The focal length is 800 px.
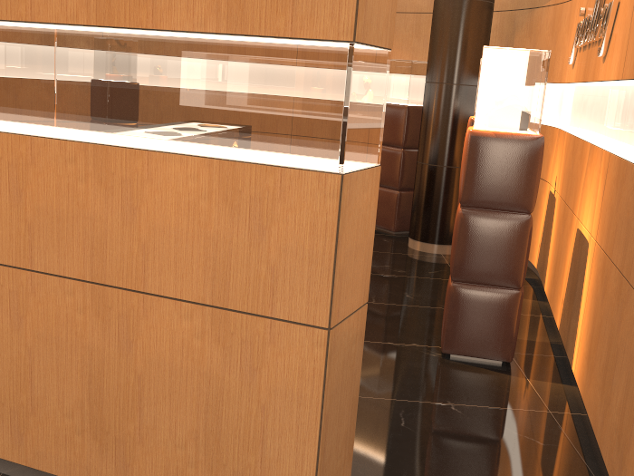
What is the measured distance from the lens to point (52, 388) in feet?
10.2

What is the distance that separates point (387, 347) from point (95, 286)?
282 cm

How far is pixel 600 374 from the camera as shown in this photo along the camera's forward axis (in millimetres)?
4082

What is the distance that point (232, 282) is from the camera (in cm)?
275

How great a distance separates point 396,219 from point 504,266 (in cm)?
435

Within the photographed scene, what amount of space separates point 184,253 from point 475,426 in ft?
7.12

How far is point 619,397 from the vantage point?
3.58 metres

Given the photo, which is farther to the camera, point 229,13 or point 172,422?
point 172,422

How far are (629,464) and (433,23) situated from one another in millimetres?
5989

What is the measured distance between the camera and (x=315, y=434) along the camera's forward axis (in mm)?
2727

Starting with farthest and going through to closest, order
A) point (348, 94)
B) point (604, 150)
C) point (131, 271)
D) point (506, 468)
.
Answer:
1. point (604, 150)
2. point (506, 468)
3. point (131, 271)
4. point (348, 94)

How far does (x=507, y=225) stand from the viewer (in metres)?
5.05

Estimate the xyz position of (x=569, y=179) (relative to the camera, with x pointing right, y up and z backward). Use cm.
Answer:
(194, 44, -623)

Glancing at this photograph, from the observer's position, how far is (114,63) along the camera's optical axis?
9.17 ft

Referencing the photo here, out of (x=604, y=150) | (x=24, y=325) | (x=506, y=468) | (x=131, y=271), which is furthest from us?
(x=604, y=150)

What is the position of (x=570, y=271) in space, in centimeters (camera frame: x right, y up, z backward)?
(175, -23, -558)

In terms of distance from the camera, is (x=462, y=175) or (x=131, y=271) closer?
(x=131, y=271)

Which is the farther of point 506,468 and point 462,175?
point 462,175

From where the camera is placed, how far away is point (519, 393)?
4775 millimetres

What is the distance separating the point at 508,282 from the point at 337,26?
3.02 metres

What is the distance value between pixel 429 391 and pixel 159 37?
279 centimetres

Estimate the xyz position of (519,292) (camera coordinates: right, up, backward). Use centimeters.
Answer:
(129, -35, -512)

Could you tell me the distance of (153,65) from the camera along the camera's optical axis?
2741 mm
